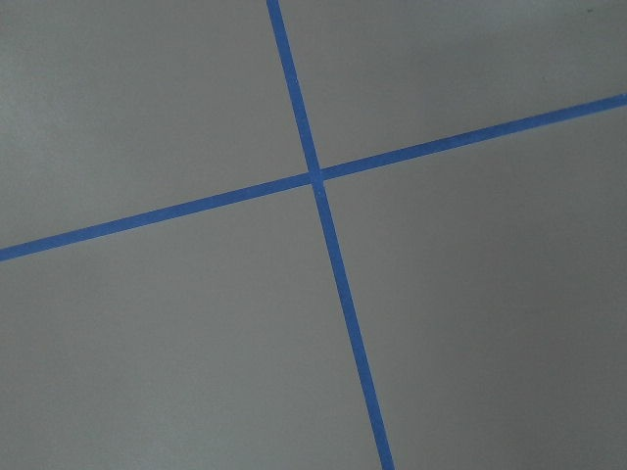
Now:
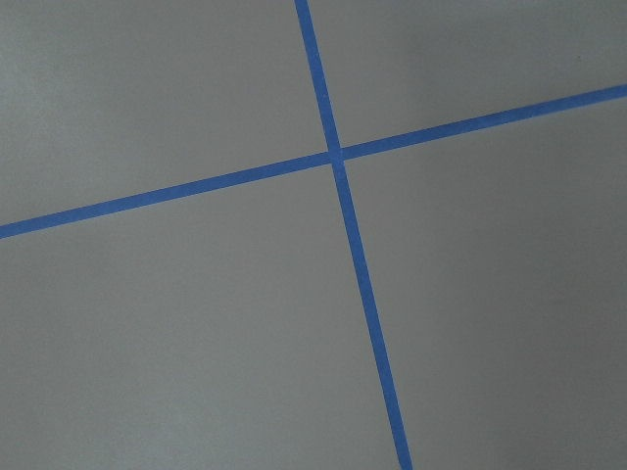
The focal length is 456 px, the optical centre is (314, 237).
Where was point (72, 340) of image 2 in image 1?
[66, 358]
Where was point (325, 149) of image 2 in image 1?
[306, 170]
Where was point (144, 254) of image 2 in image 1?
[134, 273]
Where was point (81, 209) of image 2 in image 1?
[74, 232]
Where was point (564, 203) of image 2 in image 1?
[535, 216]
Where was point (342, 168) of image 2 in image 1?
[322, 188]
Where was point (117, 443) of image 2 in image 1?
[110, 457]
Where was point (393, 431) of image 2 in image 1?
[377, 440]
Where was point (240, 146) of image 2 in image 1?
[224, 169]
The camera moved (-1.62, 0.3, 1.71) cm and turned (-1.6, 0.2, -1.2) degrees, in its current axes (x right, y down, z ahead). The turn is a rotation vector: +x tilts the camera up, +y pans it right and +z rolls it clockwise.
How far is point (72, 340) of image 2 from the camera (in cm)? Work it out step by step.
Same point in image 1: (66, 358)
Lens distortion: small
Without the rotation = (66, 358) rotated by (1.6, -0.2, 1.2) degrees = (63, 339)
Parallax in x = 63 - 72 = -9 px, too small to triangulate
Depth: about 36.5 cm
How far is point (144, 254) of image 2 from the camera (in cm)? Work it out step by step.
Same point in image 1: (134, 273)
Lens distortion: small
Without the rotation = (134, 273) rotated by (1.6, -0.2, 1.2) degrees = (132, 256)
Parallax in x = 132 - 144 = -12 px
Pixels from centre = 132 - 314 = -182 px
Depth = (focal length * move right - pixels from centre * move ahead) / parallax = (456 * (-1.62) - (-182) * 1.71) / (-12) = (-738.72 - (-311.22)) / (-12) = -427.5 / (-12) = 35.6 cm
